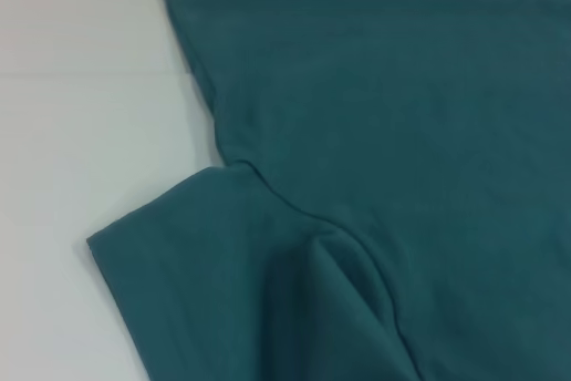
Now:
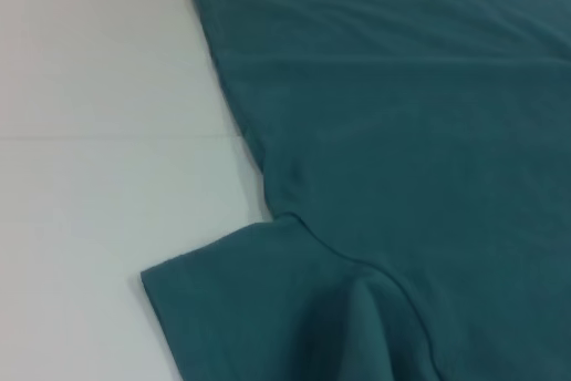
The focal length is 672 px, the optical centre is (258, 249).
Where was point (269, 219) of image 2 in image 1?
[220, 166]
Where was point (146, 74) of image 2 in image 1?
[82, 1]
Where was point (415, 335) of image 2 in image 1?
[378, 295]
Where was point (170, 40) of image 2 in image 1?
out of view
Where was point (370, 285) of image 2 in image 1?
[330, 241]
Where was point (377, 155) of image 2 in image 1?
[339, 95]
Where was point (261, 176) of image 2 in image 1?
[212, 118]
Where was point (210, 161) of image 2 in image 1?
[156, 102]
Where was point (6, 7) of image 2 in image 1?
out of view
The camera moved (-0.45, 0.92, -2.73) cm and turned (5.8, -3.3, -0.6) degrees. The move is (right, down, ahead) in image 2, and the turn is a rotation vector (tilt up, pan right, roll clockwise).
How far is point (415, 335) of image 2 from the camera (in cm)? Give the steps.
Same point in image 1: (378, 295)
Lens distortion: small
Without the rotation = (378, 295) rotated by (-5.8, 3.3, 0.6) degrees = (419, 367)
Shift in y = 367 − 335 = 32 px
Pixels from centre = 367 − 249 = 118 px
Depth = (focal length × move down − pixels from centre × move ahead) ÷ shift = (672 × 0.92 − 118 × (-2.73)) ÷ 32 = (618.24 − (-322.14)) ÷ 32 = 940.38 ÷ 32 = 29.4 cm
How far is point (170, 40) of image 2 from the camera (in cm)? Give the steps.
Same point in image 1: out of view, so can't triangulate
Estimated depth ≈ 46.1 cm
